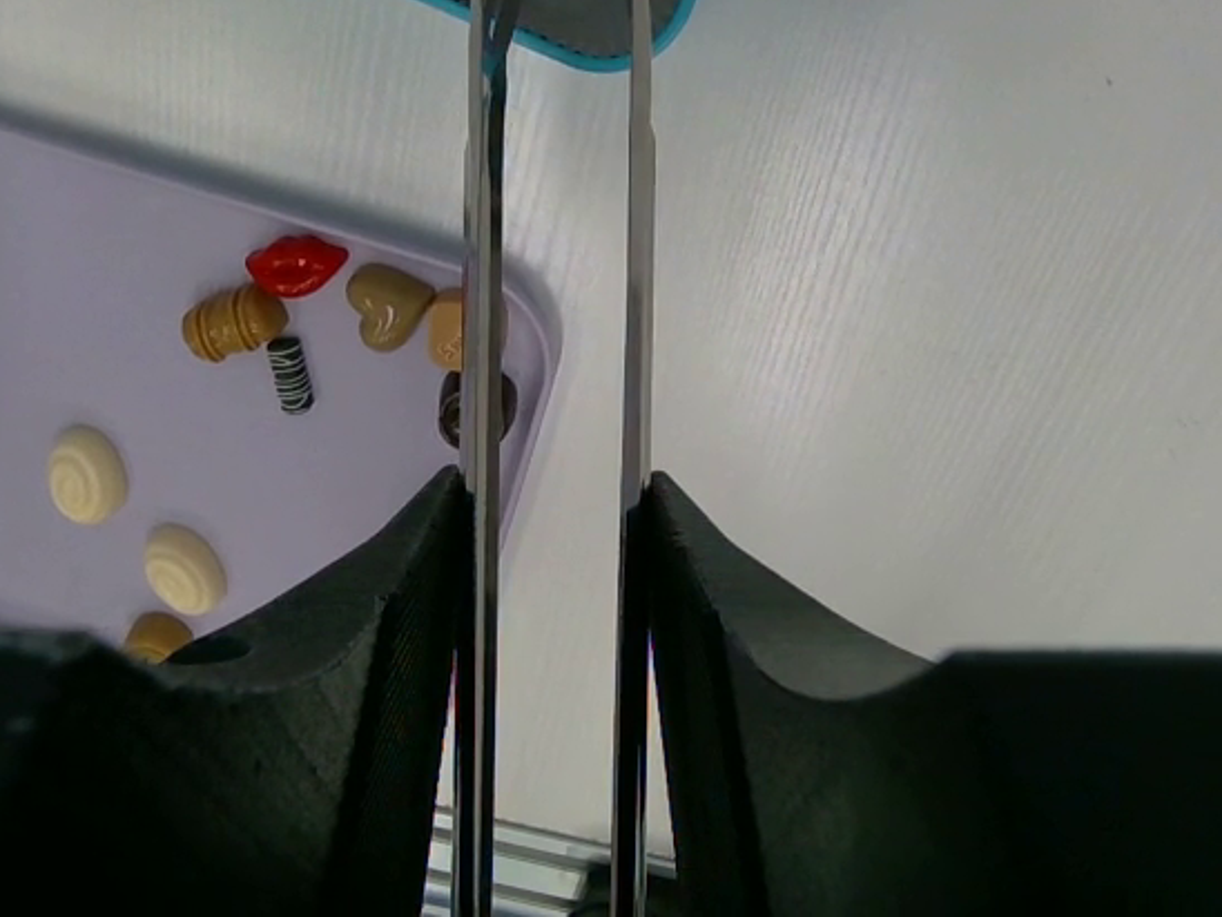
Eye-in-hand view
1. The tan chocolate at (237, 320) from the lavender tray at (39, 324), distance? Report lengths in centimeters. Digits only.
8.1
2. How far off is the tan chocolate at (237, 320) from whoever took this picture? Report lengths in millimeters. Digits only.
285
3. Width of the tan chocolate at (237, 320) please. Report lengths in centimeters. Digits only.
2.0
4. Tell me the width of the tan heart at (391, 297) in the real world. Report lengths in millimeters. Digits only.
26
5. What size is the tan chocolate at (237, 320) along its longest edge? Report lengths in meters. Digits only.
0.033
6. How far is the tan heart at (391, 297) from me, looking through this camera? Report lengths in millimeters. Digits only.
284
